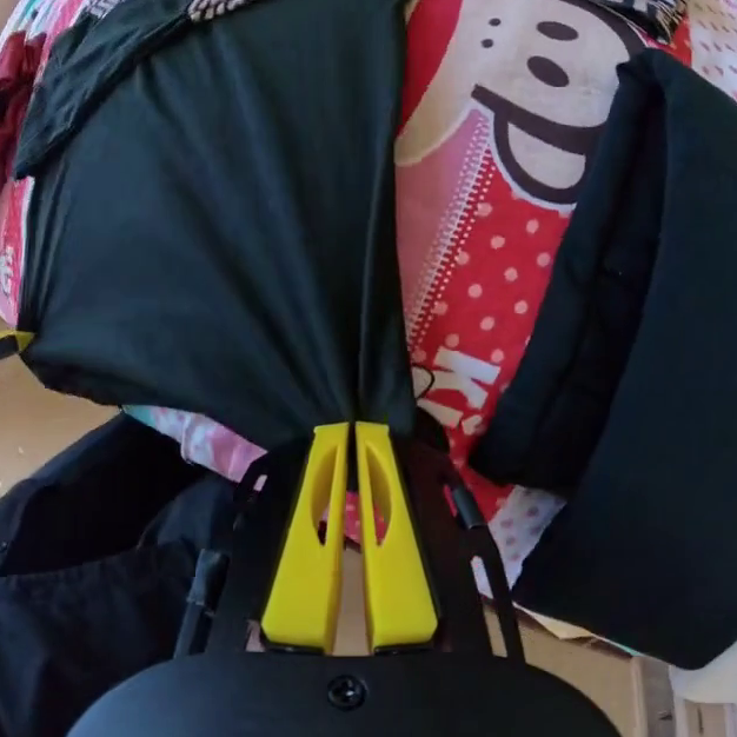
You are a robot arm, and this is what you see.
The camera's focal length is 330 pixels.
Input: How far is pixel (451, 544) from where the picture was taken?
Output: ~7.0 centimetres
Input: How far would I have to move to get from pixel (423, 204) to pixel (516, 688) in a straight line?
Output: ~18.9 centimetres
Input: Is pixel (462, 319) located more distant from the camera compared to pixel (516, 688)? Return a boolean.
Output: True
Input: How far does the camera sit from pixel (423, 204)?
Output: ~16.5 centimetres
